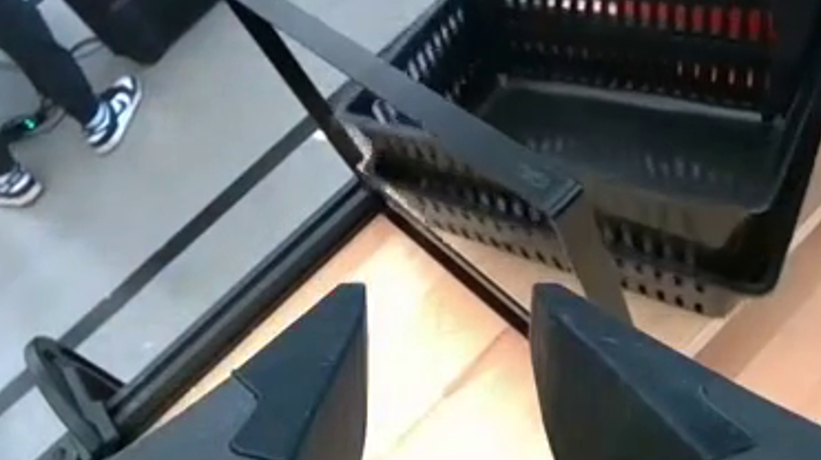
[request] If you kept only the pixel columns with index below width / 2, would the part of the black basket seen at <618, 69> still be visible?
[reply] No
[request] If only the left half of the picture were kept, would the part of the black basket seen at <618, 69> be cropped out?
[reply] Yes
